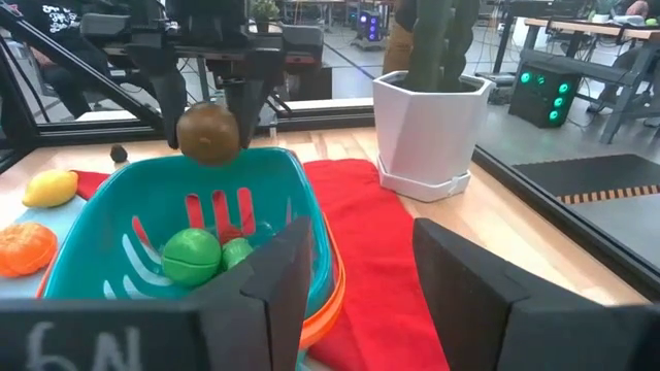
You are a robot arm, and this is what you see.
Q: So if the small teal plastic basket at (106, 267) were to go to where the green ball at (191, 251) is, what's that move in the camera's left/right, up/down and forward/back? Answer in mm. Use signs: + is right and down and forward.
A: (47, -4, 39)
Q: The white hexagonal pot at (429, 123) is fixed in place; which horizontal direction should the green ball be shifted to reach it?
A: right
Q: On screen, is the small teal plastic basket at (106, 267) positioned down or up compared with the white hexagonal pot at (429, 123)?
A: down
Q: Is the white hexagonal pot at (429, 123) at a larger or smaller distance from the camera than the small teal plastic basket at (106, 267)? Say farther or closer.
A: farther
